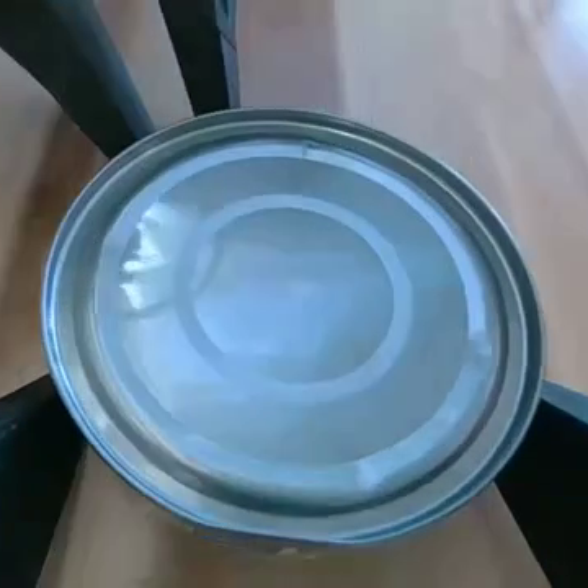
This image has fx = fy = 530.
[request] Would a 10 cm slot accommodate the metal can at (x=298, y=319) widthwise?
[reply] yes
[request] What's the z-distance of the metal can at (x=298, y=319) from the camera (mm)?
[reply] Its depth is about 84 mm.
